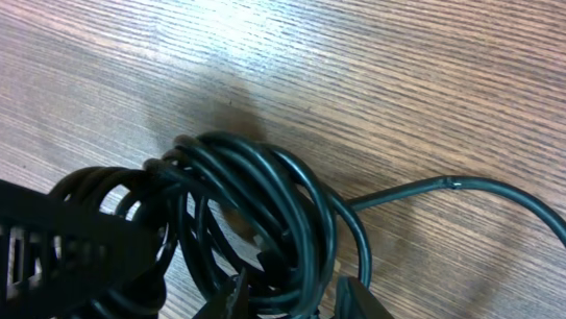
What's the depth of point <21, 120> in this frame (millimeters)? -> The depth is 251 millimeters.
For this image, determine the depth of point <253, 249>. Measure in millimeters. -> That's 187 millimeters.
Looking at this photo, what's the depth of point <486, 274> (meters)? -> It's about 0.146 meters away.
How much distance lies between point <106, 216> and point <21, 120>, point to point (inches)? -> Close to 7.4 inches.
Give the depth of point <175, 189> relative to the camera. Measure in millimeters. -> Around 154 millimeters.
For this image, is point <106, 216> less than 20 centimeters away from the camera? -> yes
